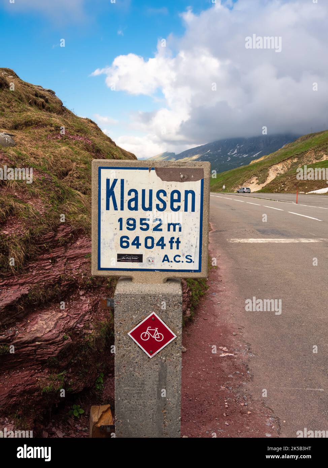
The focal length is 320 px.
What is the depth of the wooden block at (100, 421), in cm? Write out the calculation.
Endpoints: (103, 405), (103, 437)
True size ≈ 33.4 cm
Size in pixels = 437 − 405 = 32 px
Distance = focal length × true size ÷ size in pixels = 320 × 33.4 ÷ 32 = 334.0 cm
